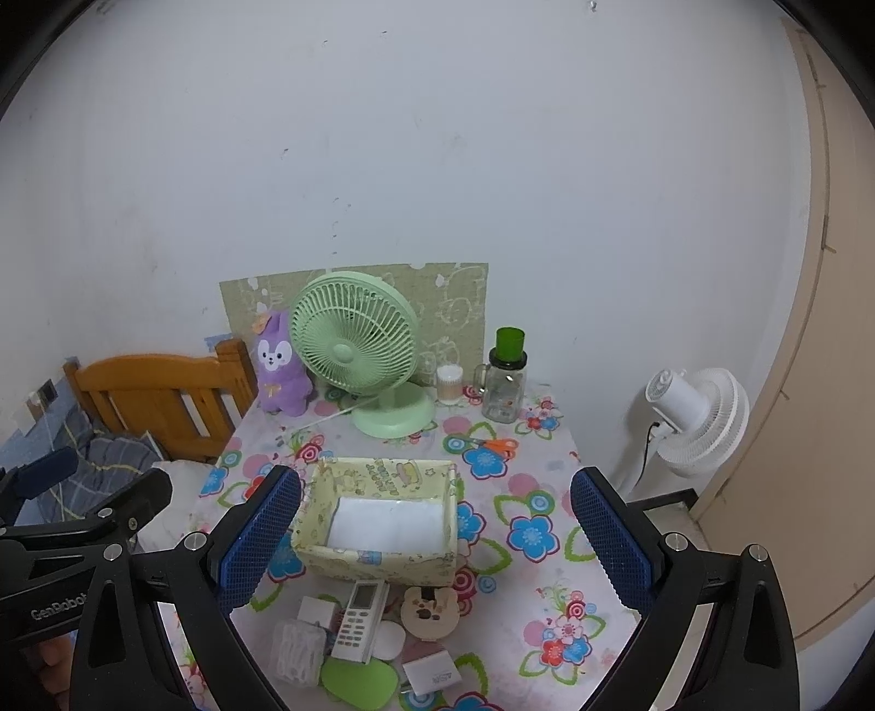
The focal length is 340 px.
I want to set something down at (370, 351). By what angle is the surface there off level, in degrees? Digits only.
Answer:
82
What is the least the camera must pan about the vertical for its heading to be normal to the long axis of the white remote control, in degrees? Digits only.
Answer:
82
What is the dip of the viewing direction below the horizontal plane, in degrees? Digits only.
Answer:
30
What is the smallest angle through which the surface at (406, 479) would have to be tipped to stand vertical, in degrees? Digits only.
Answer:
7
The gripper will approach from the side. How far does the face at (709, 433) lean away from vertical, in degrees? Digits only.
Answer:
29
